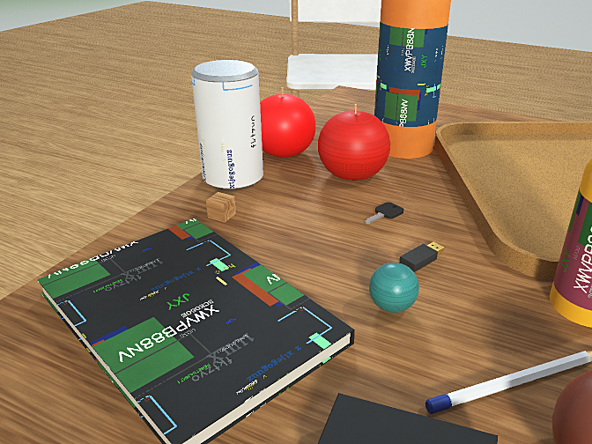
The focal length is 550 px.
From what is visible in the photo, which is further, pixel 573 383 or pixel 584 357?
pixel 584 357

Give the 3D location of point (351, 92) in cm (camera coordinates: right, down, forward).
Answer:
(8.8, -20.7, 87.8)

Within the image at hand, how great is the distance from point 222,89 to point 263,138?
0.356 ft

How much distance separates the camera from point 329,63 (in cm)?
224.2

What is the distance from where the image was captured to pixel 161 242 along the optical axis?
1.577ft

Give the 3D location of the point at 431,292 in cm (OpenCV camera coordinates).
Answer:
(10.8, 5.6, 43.7)

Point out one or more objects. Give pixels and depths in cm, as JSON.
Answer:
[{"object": "tray", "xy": [545, 188], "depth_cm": 58.0}, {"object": "pencil", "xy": [510, 381], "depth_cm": 34.5}, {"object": "ball", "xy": [394, 287], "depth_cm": 39.4}, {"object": "book", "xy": [193, 329], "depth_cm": 38.5}]

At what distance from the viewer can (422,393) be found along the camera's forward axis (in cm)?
34.9

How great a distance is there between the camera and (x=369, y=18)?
2.284m

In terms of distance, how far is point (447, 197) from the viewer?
1.878 feet

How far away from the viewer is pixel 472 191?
54.4 cm

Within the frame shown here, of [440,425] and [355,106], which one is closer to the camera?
[440,425]

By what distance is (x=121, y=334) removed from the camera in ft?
1.257

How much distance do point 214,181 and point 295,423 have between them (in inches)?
12.34

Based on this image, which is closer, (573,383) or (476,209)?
(573,383)

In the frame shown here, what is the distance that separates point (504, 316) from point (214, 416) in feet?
0.741

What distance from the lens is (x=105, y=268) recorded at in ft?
1.475

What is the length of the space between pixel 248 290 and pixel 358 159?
211mm
